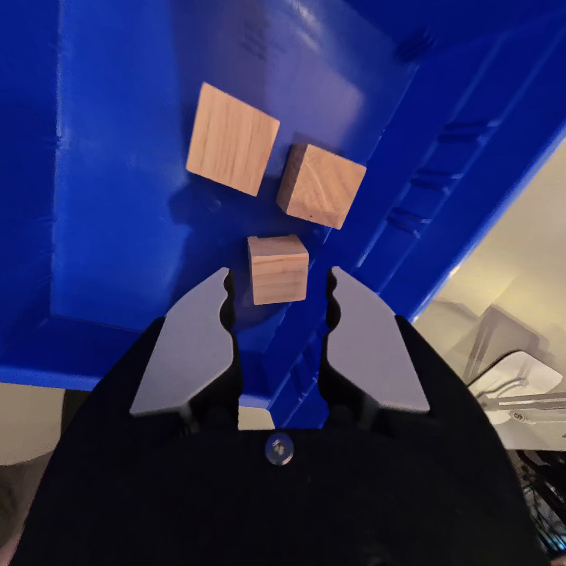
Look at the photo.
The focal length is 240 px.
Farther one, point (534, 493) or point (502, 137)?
Point (534, 493).
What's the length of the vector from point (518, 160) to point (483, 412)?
3.9in.
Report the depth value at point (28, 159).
4.9in.
